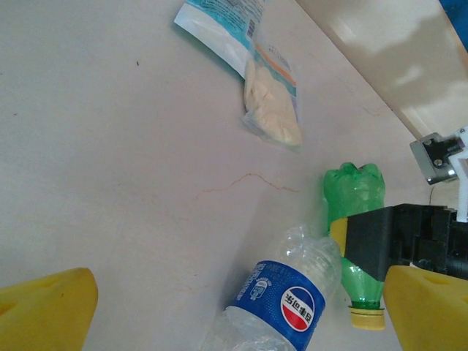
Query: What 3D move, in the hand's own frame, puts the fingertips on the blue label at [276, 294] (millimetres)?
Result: Shift 25 mm right, 77 mm down and 64 mm forward.
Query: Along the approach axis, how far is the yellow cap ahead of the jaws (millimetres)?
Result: About 108 mm along the axis.
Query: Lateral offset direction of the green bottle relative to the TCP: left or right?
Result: Right for the green bottle.
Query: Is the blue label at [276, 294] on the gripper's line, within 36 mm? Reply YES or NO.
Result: NO
